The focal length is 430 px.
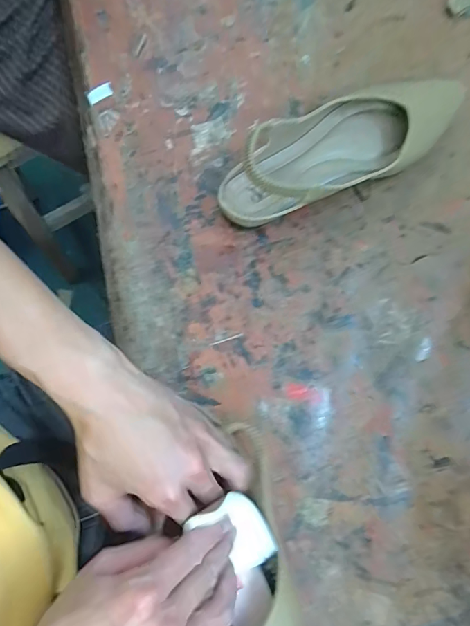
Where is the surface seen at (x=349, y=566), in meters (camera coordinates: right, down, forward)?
(0.096, 0.216, 0.353)

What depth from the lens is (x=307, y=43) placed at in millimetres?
492

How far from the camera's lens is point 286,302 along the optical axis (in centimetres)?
41.5

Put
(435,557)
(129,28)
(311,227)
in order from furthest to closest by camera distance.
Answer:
(129,28) > (311,227) > (435,557)

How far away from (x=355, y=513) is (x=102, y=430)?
23.4 centimetres

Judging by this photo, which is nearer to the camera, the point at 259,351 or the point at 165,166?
the point at 259,351

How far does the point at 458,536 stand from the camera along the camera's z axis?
36.5 cm

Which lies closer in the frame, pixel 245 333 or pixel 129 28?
pixel 245 333

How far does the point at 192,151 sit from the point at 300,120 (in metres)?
0.111

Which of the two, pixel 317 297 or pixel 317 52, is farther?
pixel 317 52

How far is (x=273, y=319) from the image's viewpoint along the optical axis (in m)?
0.410

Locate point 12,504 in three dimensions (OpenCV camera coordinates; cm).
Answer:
(-18.6, 16.1, 33.2)

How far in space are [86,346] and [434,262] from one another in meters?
0.334

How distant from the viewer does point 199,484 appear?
28.7 cm

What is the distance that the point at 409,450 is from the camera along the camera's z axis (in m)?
0.381

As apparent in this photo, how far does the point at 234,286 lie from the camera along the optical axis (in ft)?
1.361

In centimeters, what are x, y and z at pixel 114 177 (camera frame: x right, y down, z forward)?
(-12.3, -13.6, 43.7)

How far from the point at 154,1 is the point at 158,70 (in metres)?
0.092

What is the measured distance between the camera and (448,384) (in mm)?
398

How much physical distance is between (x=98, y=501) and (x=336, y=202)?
0.349 meters

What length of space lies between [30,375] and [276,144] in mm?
308

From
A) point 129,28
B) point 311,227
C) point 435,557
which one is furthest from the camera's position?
point 129,28

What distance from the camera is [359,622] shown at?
1.111 feet
